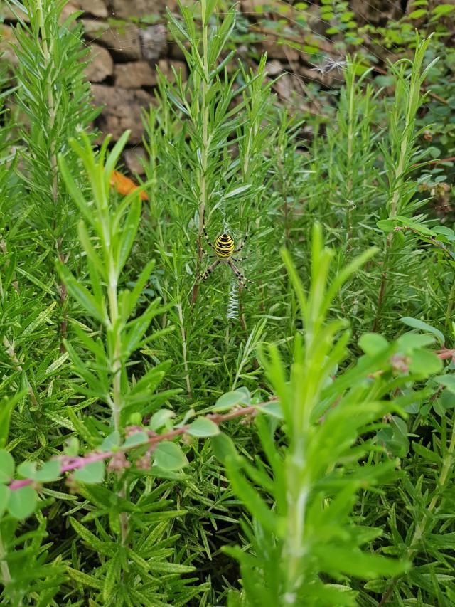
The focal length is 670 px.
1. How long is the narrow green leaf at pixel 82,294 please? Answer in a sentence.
I'd say 1.0 inches.
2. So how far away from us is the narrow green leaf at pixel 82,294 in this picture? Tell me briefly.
Roughly 9.1 inches from the viewpoint.
